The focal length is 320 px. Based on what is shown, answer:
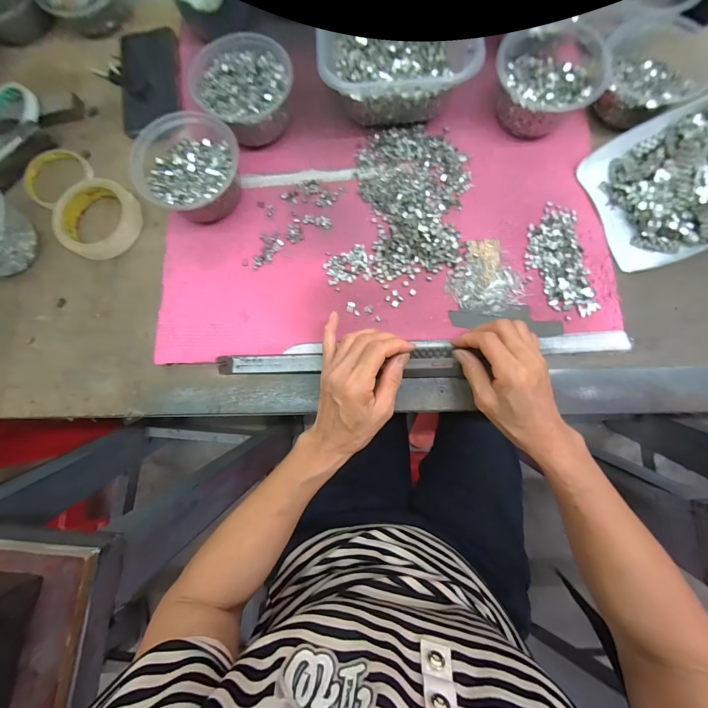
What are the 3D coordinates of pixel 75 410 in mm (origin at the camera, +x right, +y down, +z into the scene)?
(-324, 66, 374)

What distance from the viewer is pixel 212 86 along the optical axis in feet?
1.24

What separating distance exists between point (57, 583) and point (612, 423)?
126.5cm

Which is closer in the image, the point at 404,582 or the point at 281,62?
the point at 404,582

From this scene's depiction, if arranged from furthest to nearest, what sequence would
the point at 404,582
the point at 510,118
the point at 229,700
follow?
the point at 510,118, the point at 404,582, the point at 229,700

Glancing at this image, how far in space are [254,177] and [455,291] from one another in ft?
0.94

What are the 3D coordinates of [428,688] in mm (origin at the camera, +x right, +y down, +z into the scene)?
(50, 223, 215)

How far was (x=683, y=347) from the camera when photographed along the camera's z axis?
1.168 feet

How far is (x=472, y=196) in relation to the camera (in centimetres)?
38.9

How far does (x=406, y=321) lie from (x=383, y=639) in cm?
28.4

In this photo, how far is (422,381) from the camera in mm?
362

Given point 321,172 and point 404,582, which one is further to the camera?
point 321,172

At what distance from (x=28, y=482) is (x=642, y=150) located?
1031mm

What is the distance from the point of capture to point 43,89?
17.01 inches

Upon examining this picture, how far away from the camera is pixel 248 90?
0.39 meters

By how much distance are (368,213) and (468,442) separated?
1.152ft

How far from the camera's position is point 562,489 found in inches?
11.39

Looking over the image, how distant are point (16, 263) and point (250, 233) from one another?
0.985 feet

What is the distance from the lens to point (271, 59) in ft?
1.26

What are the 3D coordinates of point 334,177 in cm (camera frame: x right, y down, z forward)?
(-2.4, -22.0, 40.1)

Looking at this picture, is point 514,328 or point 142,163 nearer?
point 514,328

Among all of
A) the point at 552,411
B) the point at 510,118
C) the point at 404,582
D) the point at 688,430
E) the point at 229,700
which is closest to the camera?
the point at 229,700

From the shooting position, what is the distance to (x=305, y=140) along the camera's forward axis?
0.41 metres
